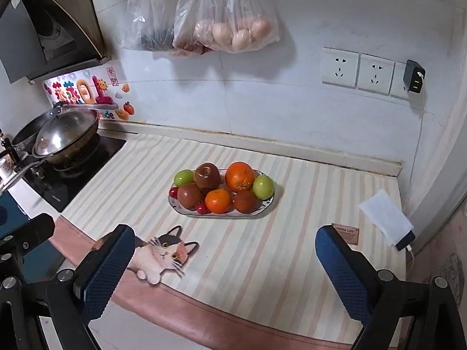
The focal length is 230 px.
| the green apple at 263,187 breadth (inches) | 2.1 |
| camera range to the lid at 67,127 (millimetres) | 695 |
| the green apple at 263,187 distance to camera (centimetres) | 53.2 |
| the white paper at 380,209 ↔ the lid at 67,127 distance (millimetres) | 1037 |
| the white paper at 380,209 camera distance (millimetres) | 476 |
